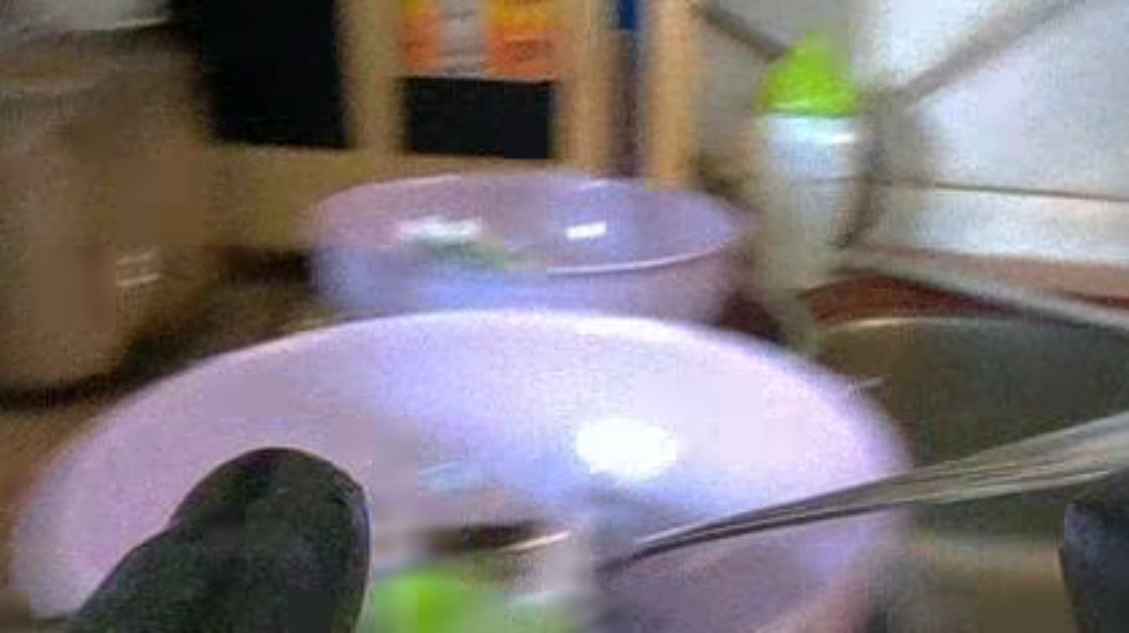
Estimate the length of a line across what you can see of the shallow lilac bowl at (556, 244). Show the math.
Real span ≈ 13.3 cm
Edge pixels: (316, 241), (739, 248)
Apparent span = √((739 − 316)² + (248 − 241)²) = 423 px
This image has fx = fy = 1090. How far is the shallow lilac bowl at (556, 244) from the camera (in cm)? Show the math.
Depth = focal length × real span / apparent span = 1090 × 13.3 / 423 = 34.3 cm
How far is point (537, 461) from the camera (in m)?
0.265
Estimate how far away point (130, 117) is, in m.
0.355
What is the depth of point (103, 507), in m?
0.193
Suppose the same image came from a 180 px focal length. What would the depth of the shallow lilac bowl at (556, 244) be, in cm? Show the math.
Depth = focal length × real span / apparent span = 180 × 13.3 / 423 = 5.7 cm
